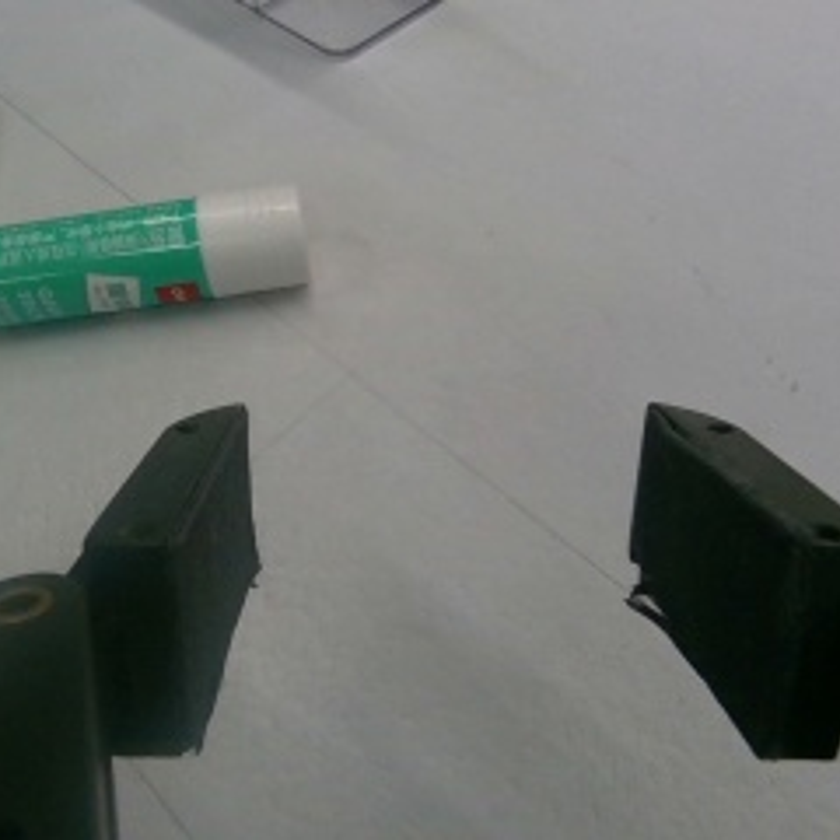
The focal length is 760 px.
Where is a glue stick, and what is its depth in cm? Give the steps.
Pixel: (211, 246)
Opposite edges: (99, 214), (113, 311)
Span in pixels = sqrt((113 - 99)^2 + (311 - 214)^2) = 98 px
Physical span: about 2.4 cm
Distance = focal length * physical span / span in pixels = 760 * 2.4 / 98 = 18.6 cm
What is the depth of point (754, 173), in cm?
22.4
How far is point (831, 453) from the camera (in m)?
0.176
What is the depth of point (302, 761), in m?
0.145
